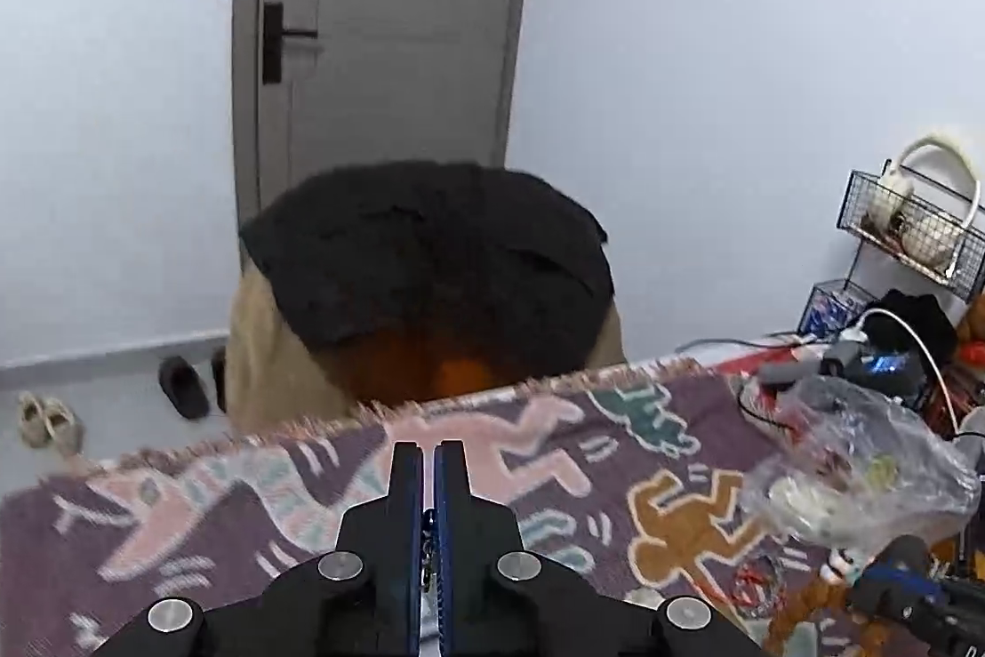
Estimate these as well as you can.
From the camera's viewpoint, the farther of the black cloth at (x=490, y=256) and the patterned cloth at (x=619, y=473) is the black cloth.
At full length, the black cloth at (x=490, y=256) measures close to 19.4 inches.
